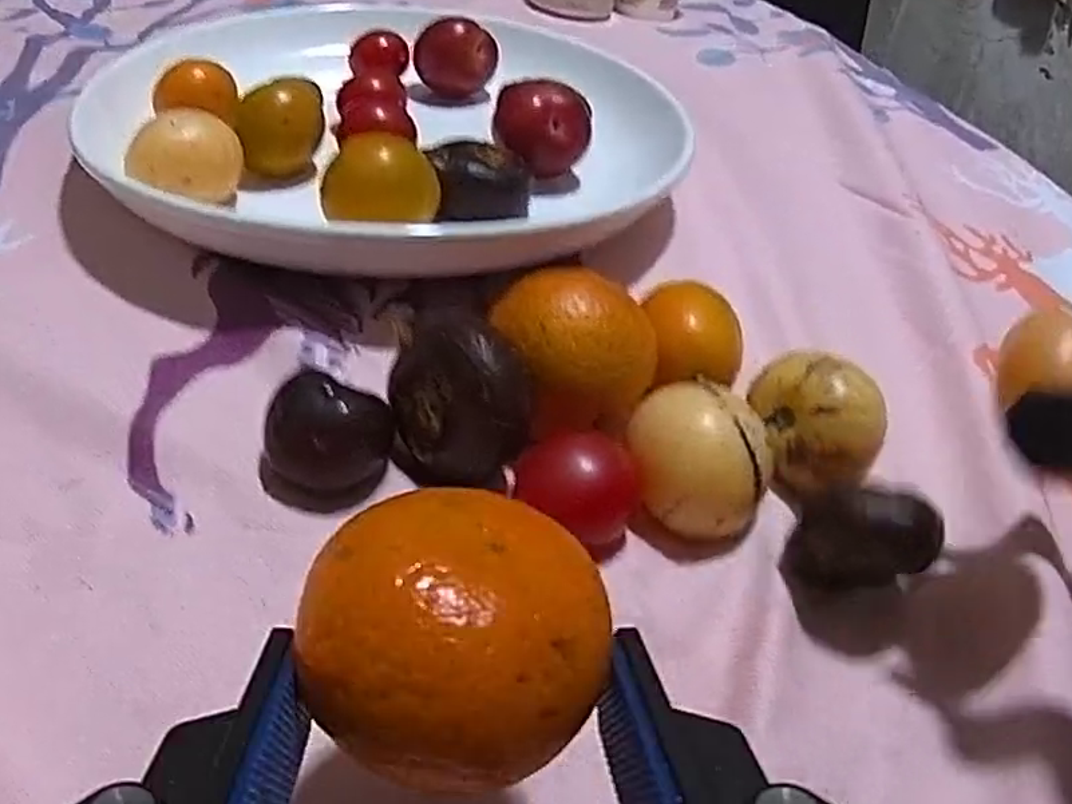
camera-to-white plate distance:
32.5 cm
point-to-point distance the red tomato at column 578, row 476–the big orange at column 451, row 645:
9.7 cm
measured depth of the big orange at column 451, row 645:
9.8 cm
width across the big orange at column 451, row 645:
4.2 cm
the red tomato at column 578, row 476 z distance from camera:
18.8 cm
